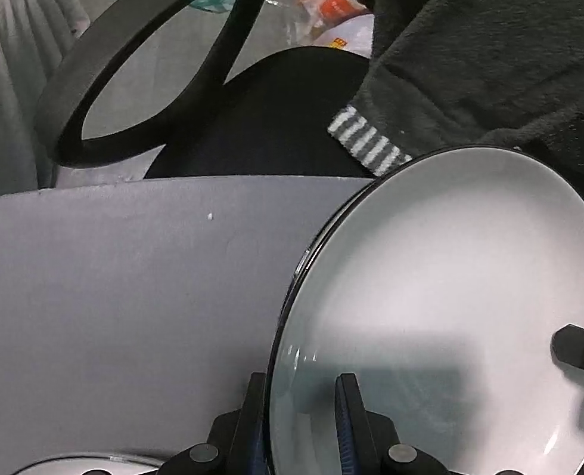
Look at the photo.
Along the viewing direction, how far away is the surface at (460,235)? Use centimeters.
I'd say 13.2 centimeters.

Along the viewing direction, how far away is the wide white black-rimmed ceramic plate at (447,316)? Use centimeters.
I'd say 13.6 centimeters.

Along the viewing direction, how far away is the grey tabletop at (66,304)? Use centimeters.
I'd say 13.0 centimeters.

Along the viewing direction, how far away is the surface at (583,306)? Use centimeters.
I'd say 13.0 centimeters.

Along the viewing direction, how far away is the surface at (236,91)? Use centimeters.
I'd say 36.8 centimeters.

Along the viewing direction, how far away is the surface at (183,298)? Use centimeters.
I'd say 13.9 centimeters.

